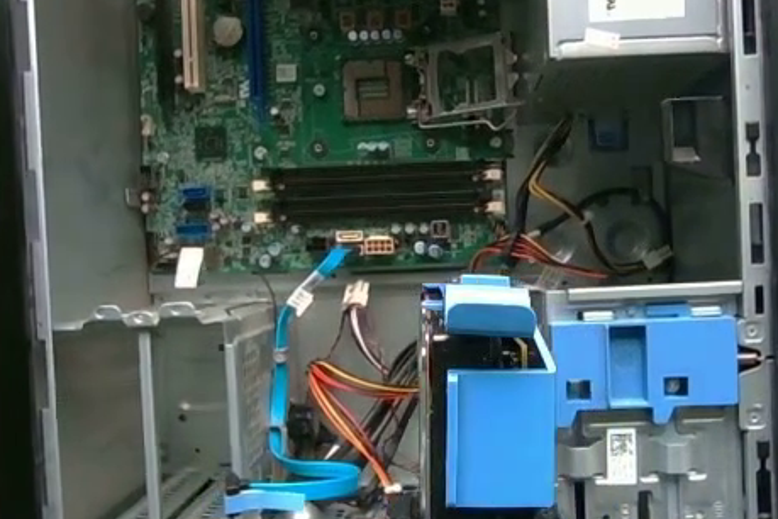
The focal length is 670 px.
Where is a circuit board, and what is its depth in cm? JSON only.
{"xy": [324, 56], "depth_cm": 44.6}
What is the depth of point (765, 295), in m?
0.29
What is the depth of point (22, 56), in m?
0.30
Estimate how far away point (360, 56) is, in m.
0.45
